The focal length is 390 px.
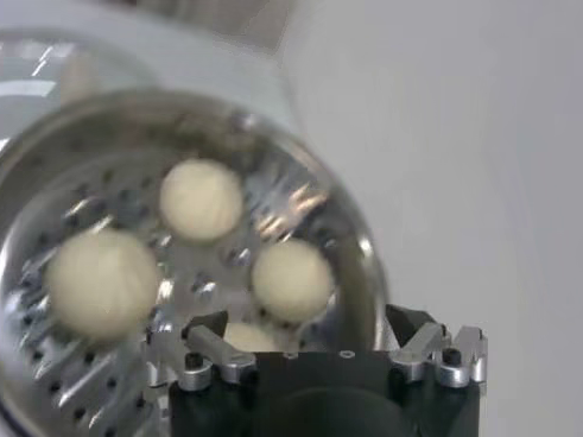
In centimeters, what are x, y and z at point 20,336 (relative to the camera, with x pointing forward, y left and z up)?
(24.9, 17.5, -7.6)

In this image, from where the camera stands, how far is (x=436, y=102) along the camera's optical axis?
0.524 metres

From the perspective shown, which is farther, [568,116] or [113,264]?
[568,116]

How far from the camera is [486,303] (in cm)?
44.4

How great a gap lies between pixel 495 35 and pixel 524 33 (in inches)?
1.34

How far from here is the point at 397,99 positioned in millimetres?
580

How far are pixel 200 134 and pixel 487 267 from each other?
1.153 feet

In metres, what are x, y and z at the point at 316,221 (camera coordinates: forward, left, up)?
(0.386, -0.025, -0.003)

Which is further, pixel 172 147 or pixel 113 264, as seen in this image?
pixel 172 147

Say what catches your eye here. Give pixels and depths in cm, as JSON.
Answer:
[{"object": "perforated basket", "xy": [4, 239], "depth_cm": 26.5}]

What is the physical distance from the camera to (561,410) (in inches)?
14.57

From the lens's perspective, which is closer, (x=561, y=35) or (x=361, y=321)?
(x=361, y=321)

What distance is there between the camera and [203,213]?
333mm

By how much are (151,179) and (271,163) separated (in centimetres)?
11.6

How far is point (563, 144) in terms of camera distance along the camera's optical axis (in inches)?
15.61

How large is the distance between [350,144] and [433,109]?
0.158 meters

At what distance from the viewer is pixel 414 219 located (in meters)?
0.539

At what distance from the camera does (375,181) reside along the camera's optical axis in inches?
23.70
